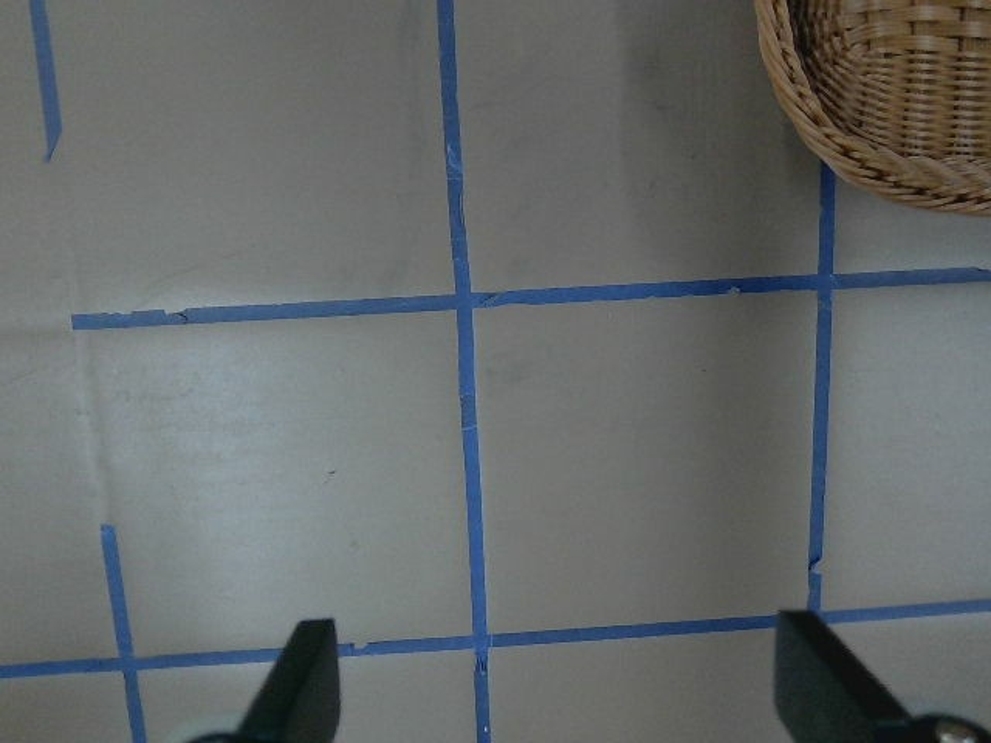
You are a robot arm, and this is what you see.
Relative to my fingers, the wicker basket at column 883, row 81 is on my right.
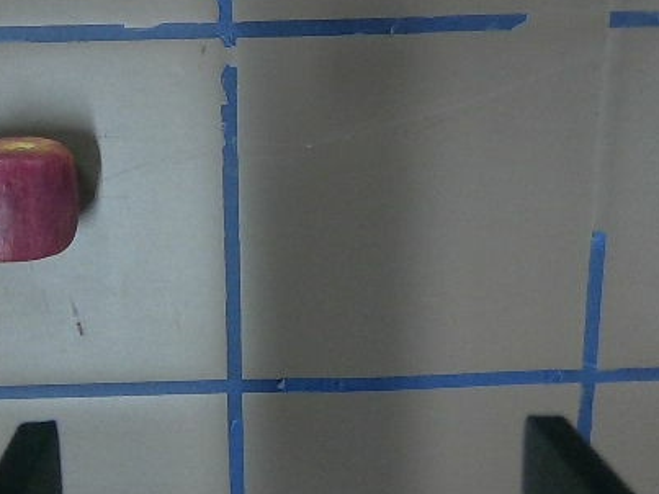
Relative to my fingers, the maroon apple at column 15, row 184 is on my left.
